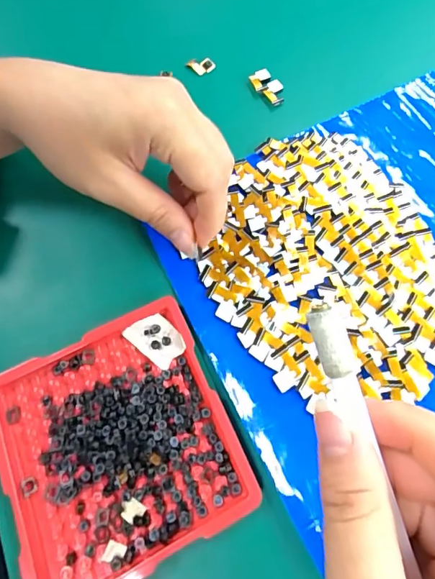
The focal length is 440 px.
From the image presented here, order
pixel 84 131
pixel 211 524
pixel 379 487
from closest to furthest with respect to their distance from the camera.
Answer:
pixel 379 487 → pixel 84 131 → pixel 211 524

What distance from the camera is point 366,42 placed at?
454 millimetres

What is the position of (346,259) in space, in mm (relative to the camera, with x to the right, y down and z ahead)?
(72, -19, 249)

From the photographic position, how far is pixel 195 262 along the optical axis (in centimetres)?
24.8

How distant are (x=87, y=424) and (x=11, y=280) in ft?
0.30

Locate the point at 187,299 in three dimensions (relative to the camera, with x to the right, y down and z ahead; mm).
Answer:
(-16, 3, 245)

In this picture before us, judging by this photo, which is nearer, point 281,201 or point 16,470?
point 16,470

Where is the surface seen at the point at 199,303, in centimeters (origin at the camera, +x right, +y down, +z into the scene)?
(-1.0, 0.5, 24.5)

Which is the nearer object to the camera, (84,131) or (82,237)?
(84,131)

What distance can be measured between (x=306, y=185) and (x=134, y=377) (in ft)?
0.47

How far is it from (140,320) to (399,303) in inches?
5.38

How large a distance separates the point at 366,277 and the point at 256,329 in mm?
67

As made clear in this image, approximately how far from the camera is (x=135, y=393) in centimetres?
23.0

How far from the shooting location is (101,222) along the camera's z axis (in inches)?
10.10

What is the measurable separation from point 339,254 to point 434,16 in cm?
37.4

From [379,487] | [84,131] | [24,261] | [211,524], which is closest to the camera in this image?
[379,487]

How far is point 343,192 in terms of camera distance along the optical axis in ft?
0.85

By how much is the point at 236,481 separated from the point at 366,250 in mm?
132

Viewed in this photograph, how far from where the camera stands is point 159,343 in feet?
0.78

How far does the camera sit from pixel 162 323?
0.24 meters

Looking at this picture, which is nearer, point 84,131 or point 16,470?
point 84,131

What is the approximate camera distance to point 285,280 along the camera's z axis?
24.6 cm

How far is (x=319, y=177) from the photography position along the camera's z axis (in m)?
0.26
